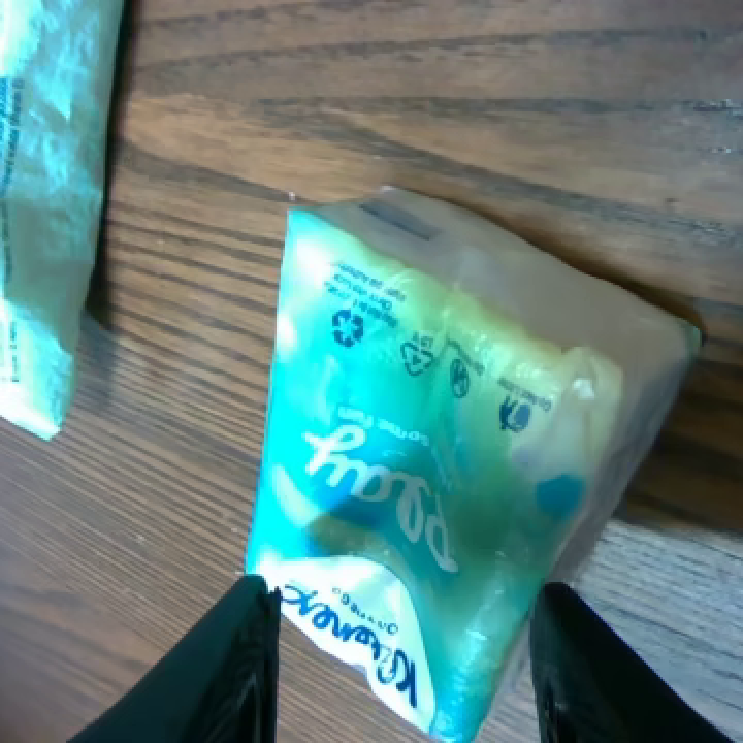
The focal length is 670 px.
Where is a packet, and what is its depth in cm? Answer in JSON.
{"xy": [473, 389], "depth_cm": 7.9}
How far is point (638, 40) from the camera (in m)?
0.079
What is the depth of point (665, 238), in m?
0.086
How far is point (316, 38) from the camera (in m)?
0.102
